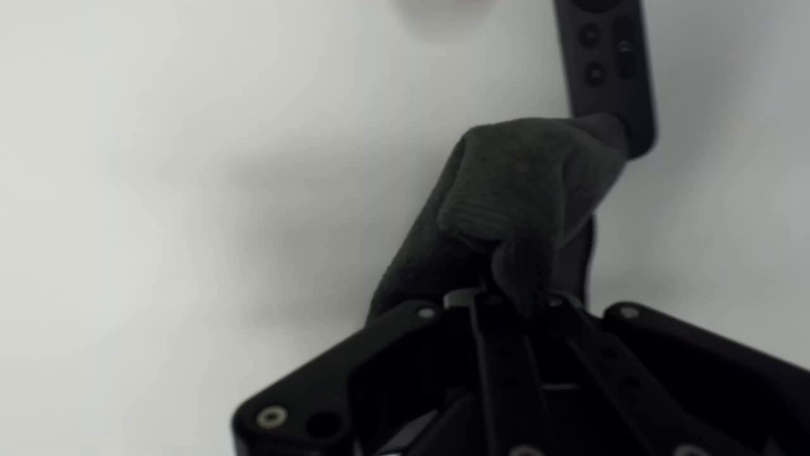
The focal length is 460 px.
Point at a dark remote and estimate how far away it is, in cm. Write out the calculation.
Pixel: (614, 69)
Endpoints: (567, 83), (649, 72)
Size in pixels = √((649 − 567)² + (83 − 72)²) = 83 px
Physical size ≈ 4.6 cm
Depth = focal length × physical size / size in pixels = 460 × 4.6 / 83 = 25.5 cm
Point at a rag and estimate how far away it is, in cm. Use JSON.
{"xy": [513, 177], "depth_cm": 13.4}
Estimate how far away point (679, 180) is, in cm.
26.9
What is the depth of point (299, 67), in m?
0.225
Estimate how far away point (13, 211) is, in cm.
21.2
